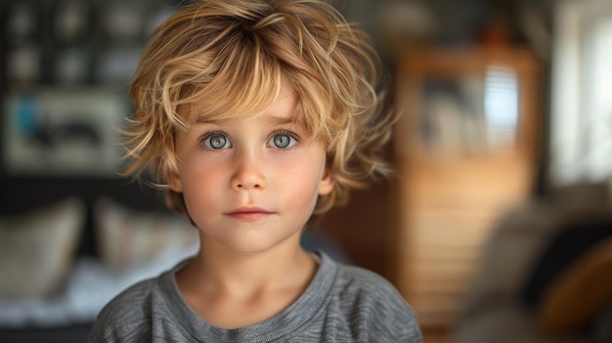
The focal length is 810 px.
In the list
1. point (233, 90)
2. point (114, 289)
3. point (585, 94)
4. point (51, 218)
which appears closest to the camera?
point (233, 90)

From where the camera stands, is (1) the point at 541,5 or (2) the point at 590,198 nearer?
(2) the point at 590,198

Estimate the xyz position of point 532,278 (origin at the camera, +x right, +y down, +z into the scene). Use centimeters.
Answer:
(78, 37, 278)

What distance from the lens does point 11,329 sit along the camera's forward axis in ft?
7.82

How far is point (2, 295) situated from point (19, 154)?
89.7 inches

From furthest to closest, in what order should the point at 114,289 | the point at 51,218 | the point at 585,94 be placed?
1. the point at 585,94
2. the point at 51,218
3. the point at 114,289

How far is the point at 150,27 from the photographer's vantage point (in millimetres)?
4891

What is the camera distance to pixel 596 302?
214cm

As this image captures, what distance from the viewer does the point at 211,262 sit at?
89 centimetres

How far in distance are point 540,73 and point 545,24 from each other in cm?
29

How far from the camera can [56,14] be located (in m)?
4.80

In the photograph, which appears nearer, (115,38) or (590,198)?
(590,198)

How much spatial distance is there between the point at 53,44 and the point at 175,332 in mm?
4327

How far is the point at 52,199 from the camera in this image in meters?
3.46

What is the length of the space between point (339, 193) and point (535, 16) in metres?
4.15

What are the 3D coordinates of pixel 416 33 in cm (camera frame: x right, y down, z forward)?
(72, -90, 524)

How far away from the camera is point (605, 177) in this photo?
3639mm

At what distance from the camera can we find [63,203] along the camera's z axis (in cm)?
304

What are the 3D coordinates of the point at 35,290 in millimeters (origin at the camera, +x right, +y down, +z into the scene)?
(-880, 388, 2625)

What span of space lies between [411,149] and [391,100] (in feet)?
1.20

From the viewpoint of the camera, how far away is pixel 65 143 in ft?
15.5

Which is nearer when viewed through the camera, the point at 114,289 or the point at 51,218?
the point at 114,289

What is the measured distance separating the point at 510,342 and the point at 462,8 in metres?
3.42
